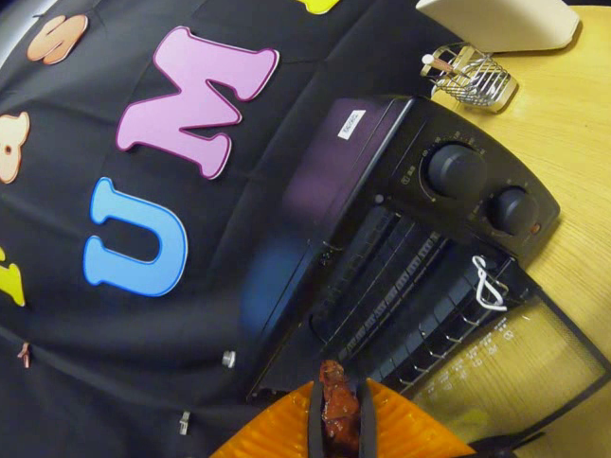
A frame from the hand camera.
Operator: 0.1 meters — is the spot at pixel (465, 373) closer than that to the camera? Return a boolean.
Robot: false
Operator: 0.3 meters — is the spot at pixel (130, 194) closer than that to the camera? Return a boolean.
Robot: false
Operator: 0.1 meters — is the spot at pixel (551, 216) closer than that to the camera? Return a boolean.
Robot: false
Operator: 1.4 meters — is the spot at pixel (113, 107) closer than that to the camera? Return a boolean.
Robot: true
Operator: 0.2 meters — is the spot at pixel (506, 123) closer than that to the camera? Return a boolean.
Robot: false
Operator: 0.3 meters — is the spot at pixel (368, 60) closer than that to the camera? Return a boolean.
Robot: false
